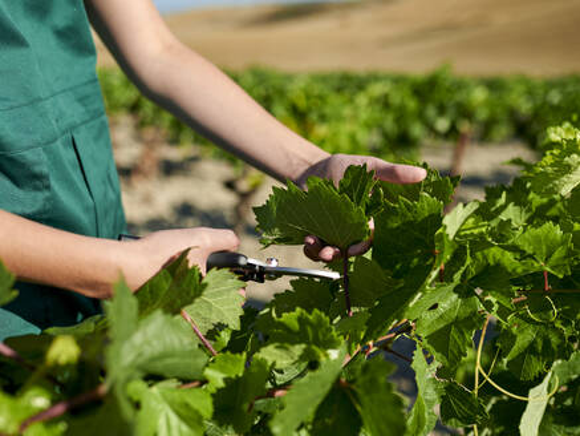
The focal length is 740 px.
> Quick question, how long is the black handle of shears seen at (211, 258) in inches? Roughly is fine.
approximately 5 inches
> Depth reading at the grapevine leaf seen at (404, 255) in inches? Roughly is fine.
approximately 25 inches
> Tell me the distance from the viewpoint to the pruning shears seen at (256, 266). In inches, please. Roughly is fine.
approximately 27 inches
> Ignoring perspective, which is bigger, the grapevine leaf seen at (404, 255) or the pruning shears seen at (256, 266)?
the pruning shears
